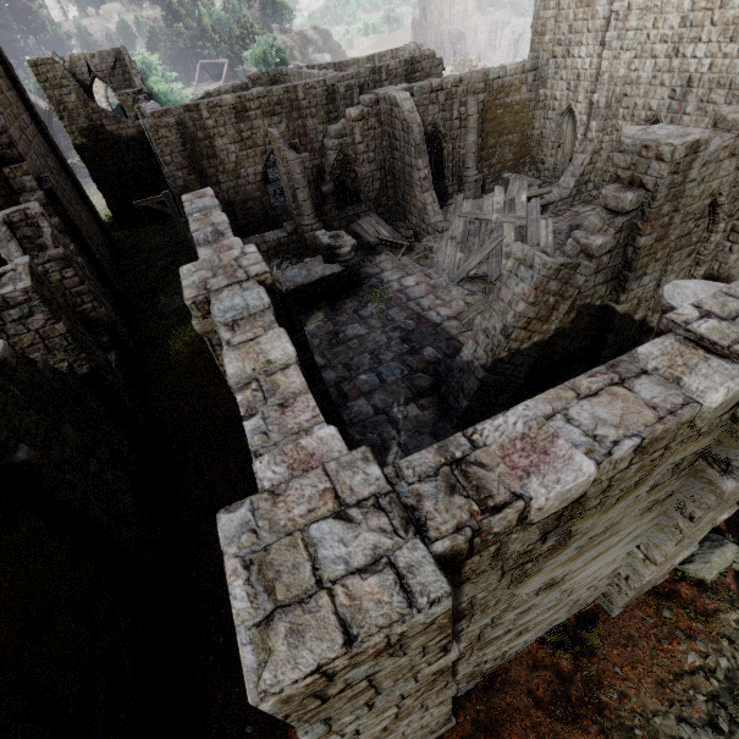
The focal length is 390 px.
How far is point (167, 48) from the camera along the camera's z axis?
249ft

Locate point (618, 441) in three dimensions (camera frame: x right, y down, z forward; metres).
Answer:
(2.01, 0.58, 3.12)

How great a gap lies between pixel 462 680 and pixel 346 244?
14580mm

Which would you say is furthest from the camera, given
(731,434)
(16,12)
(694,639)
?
(16,12)

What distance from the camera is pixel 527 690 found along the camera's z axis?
6610 mm

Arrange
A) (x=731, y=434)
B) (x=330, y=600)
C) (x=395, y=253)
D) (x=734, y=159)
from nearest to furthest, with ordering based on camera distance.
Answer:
(x=330, y=600)
(x=731, y=434)
(x=734, y=159)
(x=395, y=253)

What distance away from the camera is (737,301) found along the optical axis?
408 centimetres

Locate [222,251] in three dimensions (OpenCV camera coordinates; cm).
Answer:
(-256, -208, 685)

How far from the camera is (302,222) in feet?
65.3

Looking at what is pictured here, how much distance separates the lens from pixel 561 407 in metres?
3.43

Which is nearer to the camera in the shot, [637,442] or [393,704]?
[637,442]

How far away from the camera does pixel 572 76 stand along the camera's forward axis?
19817 mm

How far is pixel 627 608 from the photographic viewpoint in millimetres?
7199

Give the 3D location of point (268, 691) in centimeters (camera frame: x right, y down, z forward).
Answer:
(-56, 179, 222)

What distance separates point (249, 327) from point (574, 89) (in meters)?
24.0

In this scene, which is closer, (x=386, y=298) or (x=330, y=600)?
(x=330, y=600)

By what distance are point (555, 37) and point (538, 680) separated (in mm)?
27024

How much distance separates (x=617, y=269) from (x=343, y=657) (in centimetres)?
1129

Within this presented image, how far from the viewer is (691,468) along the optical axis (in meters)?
4.43

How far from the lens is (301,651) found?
2.33m

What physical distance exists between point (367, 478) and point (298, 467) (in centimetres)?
61

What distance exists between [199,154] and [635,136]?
760 inches

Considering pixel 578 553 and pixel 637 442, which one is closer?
pixel 637 442
